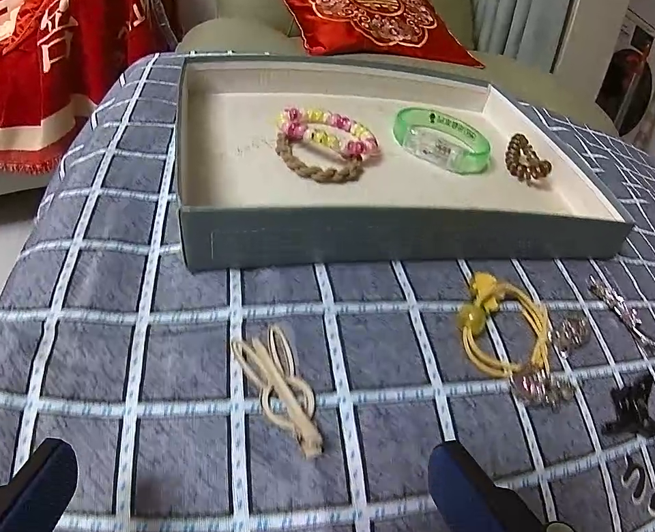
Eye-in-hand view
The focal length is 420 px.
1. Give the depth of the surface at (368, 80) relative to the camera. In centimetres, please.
roughly 34 centimetres
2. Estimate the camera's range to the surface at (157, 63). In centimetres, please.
roughly 36 centimetres
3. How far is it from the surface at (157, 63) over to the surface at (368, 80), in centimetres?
roughly 20 centimetres
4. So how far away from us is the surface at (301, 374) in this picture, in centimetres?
roughly 15 centimetres
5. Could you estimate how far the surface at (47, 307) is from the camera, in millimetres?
roughly 148 millimetres
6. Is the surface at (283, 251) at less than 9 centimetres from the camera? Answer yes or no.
no
